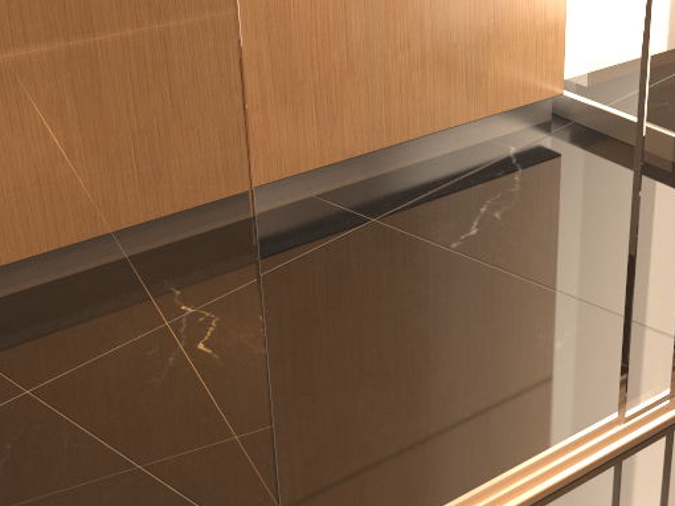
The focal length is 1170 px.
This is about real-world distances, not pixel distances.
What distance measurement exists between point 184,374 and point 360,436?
75cm

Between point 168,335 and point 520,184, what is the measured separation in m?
1.85

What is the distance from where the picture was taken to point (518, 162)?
3.34m

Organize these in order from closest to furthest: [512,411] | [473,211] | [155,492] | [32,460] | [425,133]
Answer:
[32,460]
[155,492]
[512,411]
[473,211]
[425,133]

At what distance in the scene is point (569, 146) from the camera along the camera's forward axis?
3.43m

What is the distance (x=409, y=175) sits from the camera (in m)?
3.30

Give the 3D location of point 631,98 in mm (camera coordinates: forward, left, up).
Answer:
(3371, -865, 453)

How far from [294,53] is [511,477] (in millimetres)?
1301

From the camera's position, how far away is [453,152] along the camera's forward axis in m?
3.43

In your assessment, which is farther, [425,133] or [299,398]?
[425,133]

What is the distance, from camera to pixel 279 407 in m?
2.35

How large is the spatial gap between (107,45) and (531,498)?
1.13 m

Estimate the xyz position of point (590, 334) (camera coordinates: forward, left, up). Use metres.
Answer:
(2.51, -0.55, -0.18)

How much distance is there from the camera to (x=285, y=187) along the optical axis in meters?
3.14

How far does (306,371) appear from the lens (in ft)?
8.04

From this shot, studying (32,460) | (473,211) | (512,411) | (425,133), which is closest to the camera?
(32,460)

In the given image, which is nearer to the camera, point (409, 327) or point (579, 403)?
point (579, 403)

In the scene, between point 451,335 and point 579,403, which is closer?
point 579,403

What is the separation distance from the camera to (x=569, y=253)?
2.84 meters

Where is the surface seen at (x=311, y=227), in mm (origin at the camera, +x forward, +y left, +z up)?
(3038, 64, 67)

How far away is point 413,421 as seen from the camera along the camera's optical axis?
2273 mm

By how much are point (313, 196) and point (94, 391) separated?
68.9 inches

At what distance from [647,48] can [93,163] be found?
3.09 ft
